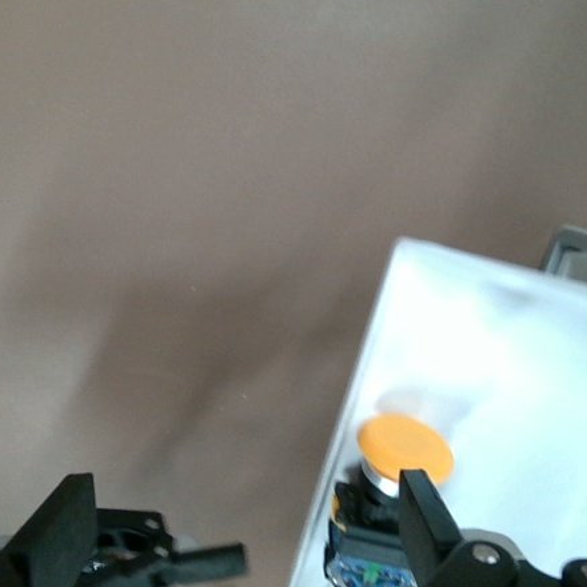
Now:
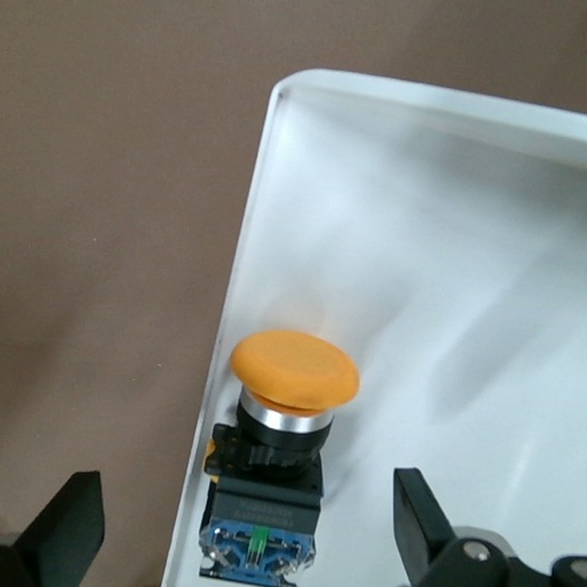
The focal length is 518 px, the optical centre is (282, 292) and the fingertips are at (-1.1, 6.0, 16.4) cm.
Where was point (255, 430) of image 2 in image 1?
[373, 493]
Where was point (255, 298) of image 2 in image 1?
[372, 390]
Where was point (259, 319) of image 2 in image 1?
[374, 405]
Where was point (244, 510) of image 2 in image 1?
[364, 551]
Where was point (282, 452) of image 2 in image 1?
[398, 512]
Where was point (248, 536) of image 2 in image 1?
[364, 570]
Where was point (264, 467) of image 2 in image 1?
[382, 522]
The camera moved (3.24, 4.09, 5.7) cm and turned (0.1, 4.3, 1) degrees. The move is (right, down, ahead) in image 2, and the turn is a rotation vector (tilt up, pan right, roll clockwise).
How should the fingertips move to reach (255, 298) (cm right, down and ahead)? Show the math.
Same point in image 1: (372, 390)
Lens distortion: small
Without the rotation = (372, 390) rotated by (-0.1, -4.3, -1) degrees = (334, 389)
Disparity in y = 389 - 298 = 91 px
Pixels from centre = 389 - 292 = 97 px
Depth = (focal length * move down - pixels from centre * move ahead) / disparity = (518 * 4.09 - 97 * 5.7) / 91 = (2118.62 - 552.9) / 91 = 1565.72 / 91 = 17.2 cm
Right of the camera = (x - centre x) * depth / focal length = (255 - 282) * 17.2 / 518 = -0.9 cm
Down from the camera = (y - centre y) * depth / focal length = (298 - 292) * 17.2 / 518 = 0.2 cm
From the fingertips = (right, down, depth) - fingertips = (-0.9, 0.2, 17.2) - (-1.1, 6.0, 16.4) = (0.2, -5.8, 0.8) cm
If I closed now, would that point be between the fingertips? no
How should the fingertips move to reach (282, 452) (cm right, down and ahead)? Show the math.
Same point in image 1: (398, 512)
Lens distortion: small
Without the rotation = (398, 512) rotated by (-0.1, -4.3, -1) degrees = (362, 508)
Disparity in x = 362 - 282 = 80 px
Pixels from centre = 362 - 282 = 80 px
Depth = (focal length * move right - pixels from centre * move ahead) / disparity = (518 * 3.24 - 80 * 5.7) / 80 = (1678.32 - 456) / 80 = 1222.32 / 80 = 15.3 cm
Right of the camera = (x - centre x) * depth / focal length = (282 - 282) * 15.3 / 518 = 0.0 cm
Down from the camera = (y - centre y) * depth / focal length = (452 - 292) * 15.3 / 518 = 4.7 cm
From the fingertips = (right, down, depth) - fingertips = (0.0, 4.7, 15.3) - (-1.1, 6.0, 16.4) = (1.1, -1.3, -1.1) cm
If I closed now, would that point be between the fingertips? maybe
